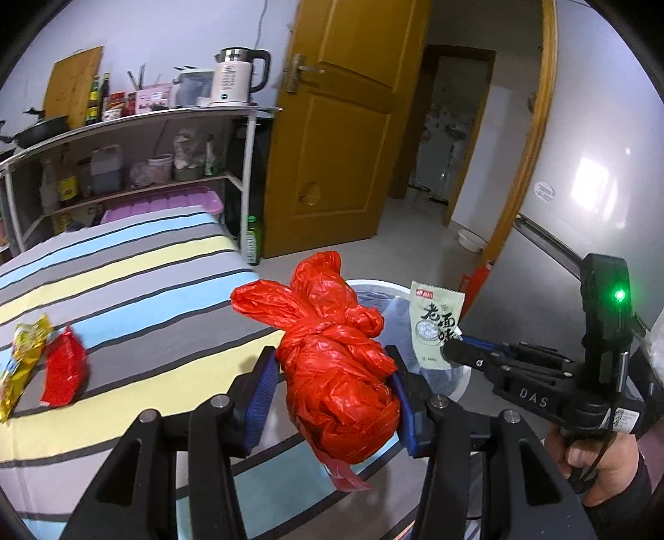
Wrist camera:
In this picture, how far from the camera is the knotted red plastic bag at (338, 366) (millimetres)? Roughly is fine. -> 91
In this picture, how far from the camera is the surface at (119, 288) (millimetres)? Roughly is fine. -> 231
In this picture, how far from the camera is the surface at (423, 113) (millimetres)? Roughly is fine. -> 2289
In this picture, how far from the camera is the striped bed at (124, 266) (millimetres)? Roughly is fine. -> 262
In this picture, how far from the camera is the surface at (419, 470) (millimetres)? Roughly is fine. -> 146
